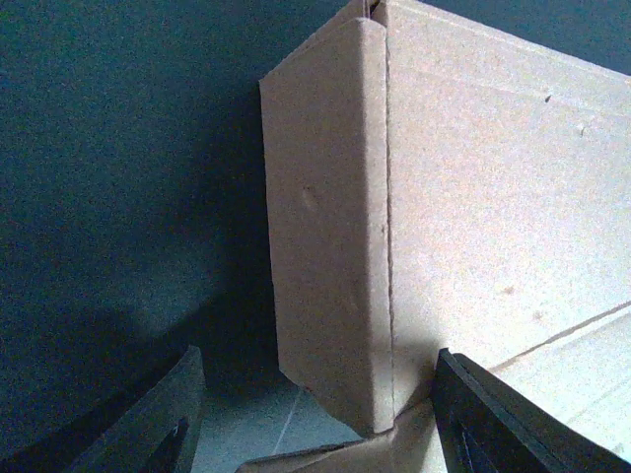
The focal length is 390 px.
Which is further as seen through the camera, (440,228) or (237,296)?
(237,296)

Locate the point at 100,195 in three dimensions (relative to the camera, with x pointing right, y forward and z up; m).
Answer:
(-0.054, 0.096, 0.011)

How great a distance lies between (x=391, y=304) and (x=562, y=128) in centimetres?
8.4

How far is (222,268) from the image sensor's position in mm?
115

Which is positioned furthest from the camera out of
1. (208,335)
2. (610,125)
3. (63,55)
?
(610,125)

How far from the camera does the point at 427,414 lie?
0.093m

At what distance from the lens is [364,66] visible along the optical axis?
74 millimetres

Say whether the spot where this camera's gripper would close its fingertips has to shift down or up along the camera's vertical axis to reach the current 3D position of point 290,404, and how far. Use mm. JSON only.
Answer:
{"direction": "down", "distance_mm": 24}

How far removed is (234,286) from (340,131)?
6.0 cm

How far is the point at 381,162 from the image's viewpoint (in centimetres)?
7.8

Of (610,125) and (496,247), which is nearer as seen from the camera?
(496,247)

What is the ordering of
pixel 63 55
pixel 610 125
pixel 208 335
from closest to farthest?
pixel 63 55 → pixel 208 335 → pixel 610 125

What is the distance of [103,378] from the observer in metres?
0.099

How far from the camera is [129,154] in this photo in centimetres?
9.9

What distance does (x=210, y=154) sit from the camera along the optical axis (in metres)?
0.110

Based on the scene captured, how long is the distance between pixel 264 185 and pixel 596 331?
0.135 metres

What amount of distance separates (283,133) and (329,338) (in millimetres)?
54

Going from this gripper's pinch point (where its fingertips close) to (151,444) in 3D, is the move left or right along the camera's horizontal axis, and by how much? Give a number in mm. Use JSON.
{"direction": "left", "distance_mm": 30}

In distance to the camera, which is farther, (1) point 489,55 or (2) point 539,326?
(2) point 539,326

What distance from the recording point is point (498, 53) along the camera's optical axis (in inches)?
3.77

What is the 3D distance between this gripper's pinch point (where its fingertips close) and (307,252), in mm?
30

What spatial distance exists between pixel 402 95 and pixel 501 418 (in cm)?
6.2

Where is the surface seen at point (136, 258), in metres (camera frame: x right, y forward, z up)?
(-0.047, 0.102, -0.005)

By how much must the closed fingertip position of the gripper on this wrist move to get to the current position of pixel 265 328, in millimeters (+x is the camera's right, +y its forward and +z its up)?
(-17, 29, 4)

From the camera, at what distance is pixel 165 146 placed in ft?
0.339

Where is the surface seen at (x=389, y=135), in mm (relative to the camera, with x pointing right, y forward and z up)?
(15, 78, 21)

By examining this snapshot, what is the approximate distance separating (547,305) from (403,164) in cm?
7.9
